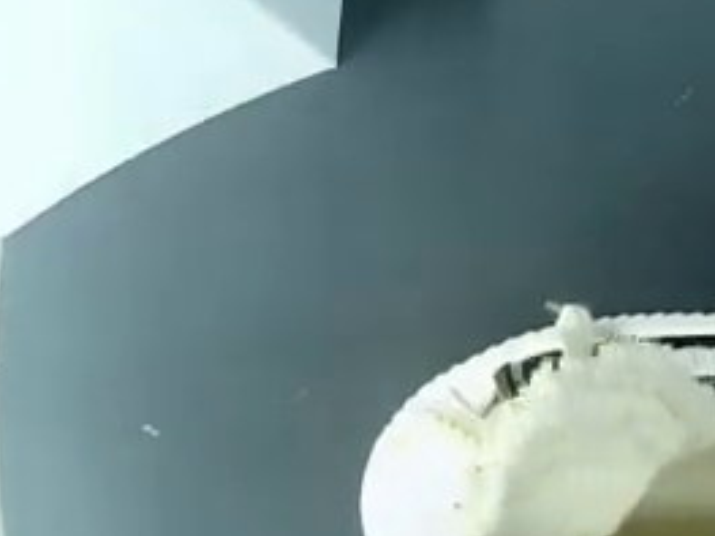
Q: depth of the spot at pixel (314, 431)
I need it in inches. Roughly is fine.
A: About 10 in.
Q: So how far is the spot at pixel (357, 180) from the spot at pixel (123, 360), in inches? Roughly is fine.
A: It's about 7 in.
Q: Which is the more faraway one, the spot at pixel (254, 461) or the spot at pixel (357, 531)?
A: Looks like the spot at pixel (254, 461).
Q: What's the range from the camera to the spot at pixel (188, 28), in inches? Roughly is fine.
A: Its depth is about 9 in.
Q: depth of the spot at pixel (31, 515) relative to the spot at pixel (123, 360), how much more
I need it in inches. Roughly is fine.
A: The spot at pixel (31, 515) is farther by 2 in.
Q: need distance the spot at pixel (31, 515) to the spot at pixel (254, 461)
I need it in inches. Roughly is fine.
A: Close to 11 in.
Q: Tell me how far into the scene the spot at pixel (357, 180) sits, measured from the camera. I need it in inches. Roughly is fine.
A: 10 in.
